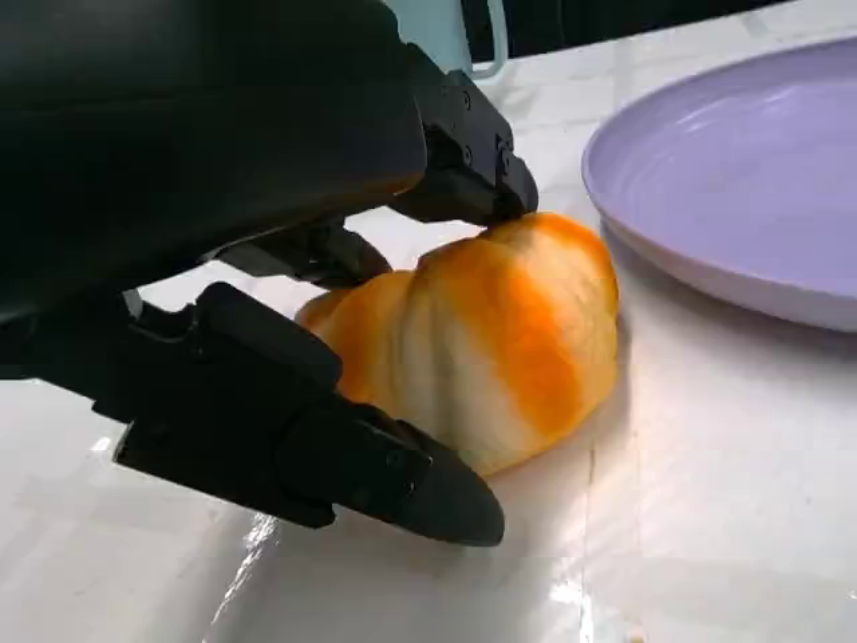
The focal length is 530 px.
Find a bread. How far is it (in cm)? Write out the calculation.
Pixel: (484, 347)
Opposite edges: (438, 250), (522, 460)
Apparent size = √((522 - 438)² + (460 - 250)²) = 226 px
Physical size ≈ 5.7 cm
Distance from the camera = focal length × physical size / apparent size = 530 × 5.7 / 226 = 13.4 cm
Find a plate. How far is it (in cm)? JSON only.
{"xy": [721, 174], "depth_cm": 22.3}
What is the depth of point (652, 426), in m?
0.142
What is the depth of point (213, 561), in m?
0.147
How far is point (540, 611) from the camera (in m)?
0.114
